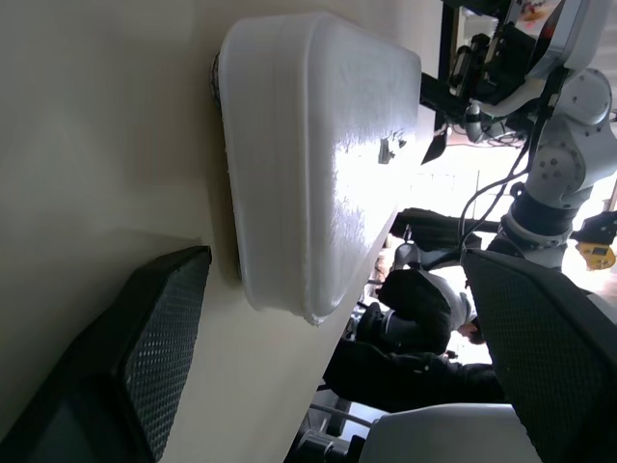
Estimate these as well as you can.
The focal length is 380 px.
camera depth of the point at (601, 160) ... 28.7cm
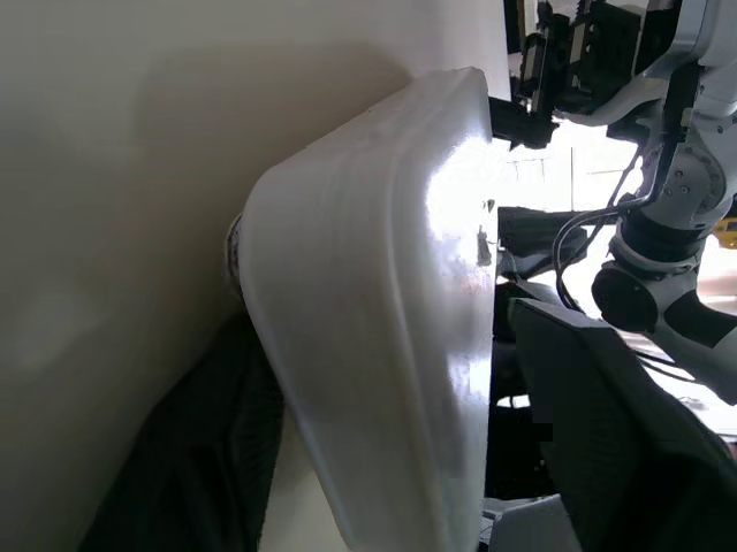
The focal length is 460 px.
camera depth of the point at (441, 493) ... 7.6cm
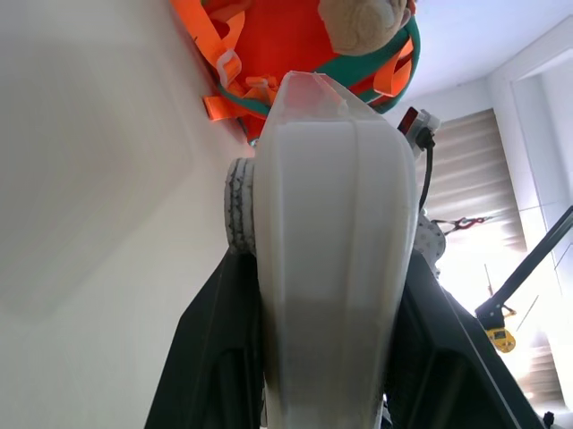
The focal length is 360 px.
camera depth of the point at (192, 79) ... 37.0cm
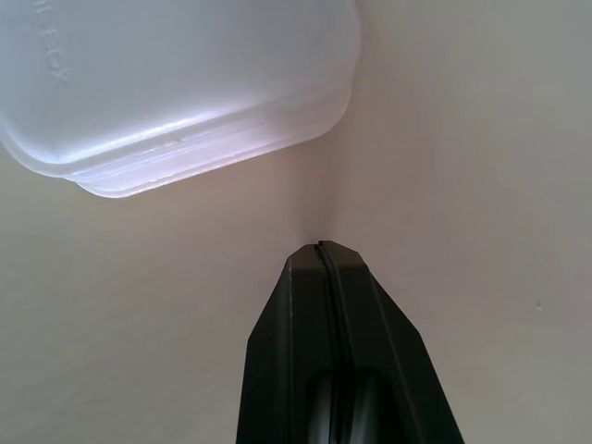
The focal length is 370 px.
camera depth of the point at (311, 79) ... 8.1cm
